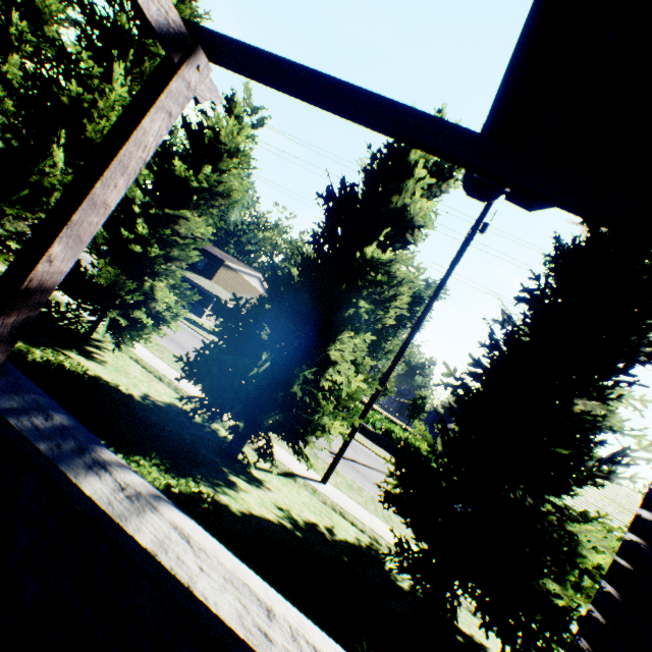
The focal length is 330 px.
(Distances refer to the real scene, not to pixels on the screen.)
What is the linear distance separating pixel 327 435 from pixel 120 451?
12.8 ft

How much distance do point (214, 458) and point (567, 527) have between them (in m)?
7.24

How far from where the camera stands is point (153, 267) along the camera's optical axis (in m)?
9.47

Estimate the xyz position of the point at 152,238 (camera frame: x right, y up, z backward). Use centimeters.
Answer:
(-501, 251, -941)

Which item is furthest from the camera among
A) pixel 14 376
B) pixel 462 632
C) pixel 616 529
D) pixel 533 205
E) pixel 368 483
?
pixel 368 483

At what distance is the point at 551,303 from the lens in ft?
24.7

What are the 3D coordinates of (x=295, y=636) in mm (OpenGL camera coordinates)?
(-130, -1343, -1411)

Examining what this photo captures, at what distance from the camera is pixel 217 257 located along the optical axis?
131ft

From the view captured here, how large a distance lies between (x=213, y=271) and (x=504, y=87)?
137 feet

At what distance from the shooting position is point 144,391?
352 inches

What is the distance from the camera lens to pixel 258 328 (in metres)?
8.02

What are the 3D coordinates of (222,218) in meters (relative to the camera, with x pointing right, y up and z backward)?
(-20.52, 21.33, -64.69)

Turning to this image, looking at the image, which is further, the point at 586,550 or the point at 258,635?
the point at 586,550

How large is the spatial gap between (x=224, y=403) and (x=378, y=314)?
4.12 m

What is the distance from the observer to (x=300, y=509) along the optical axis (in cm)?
779

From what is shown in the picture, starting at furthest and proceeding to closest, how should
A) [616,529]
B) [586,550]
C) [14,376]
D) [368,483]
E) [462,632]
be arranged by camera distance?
[368,483] > [462,632] > [616,529] > [586,550] > [14,376]

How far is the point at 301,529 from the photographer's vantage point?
21.7 ft

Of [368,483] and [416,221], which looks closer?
[416,221]

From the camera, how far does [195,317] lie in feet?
107

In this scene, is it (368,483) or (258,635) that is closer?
(258,635)

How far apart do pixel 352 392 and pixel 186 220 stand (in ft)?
23.0

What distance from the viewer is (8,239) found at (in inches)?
413

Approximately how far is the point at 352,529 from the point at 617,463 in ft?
19.9
